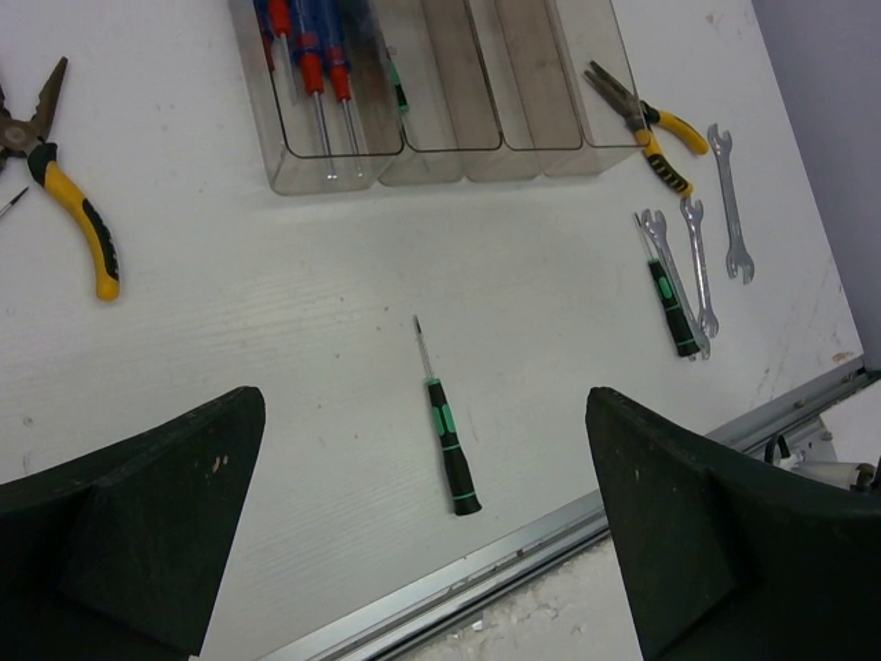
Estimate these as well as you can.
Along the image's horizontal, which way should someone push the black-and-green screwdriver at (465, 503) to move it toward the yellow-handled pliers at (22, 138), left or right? left
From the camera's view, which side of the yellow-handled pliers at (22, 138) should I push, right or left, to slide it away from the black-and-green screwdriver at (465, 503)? right
